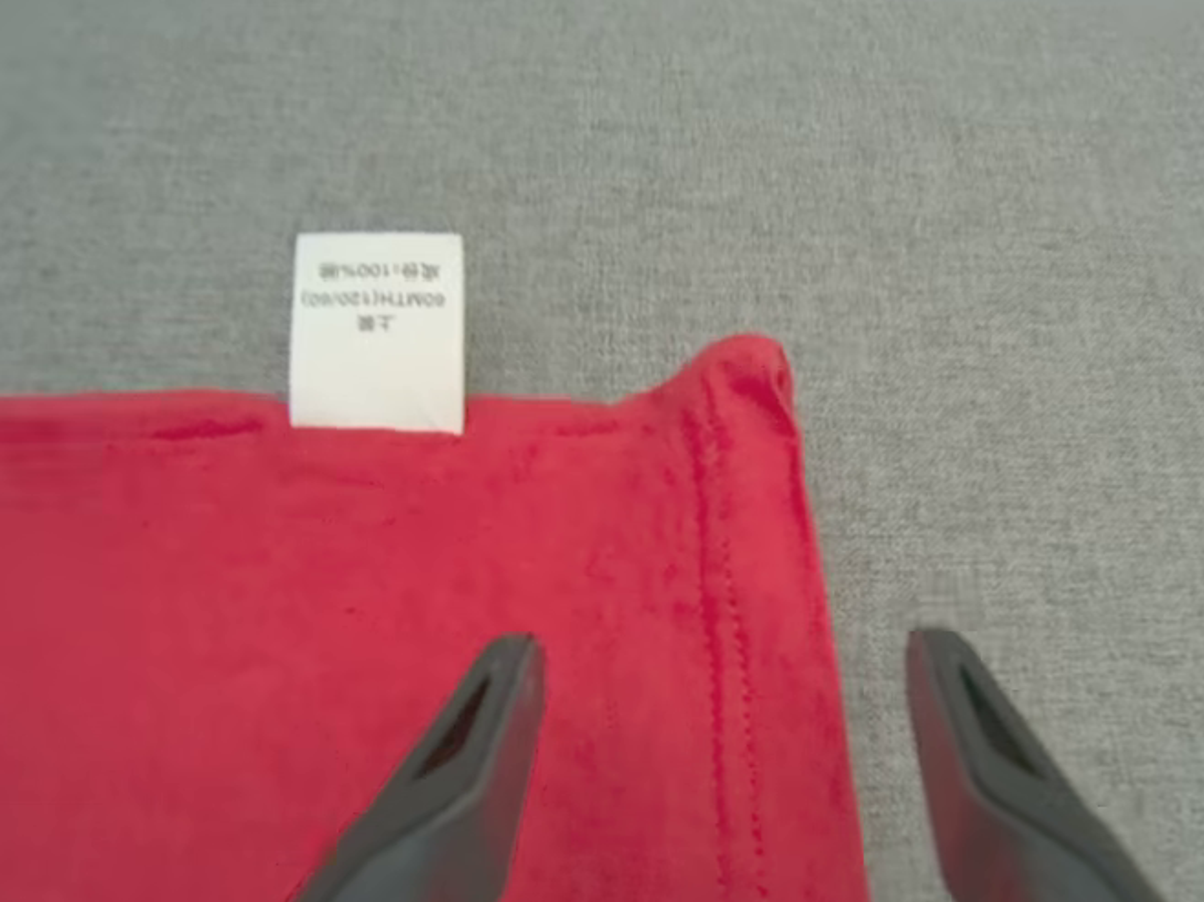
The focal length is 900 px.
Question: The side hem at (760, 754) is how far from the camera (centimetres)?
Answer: 12.9 cm.

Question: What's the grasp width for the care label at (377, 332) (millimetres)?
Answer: 27 mm.

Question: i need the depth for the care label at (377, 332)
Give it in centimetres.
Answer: 14.1 cm.

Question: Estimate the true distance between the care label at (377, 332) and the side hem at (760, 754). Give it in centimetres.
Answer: 8.8 cm.

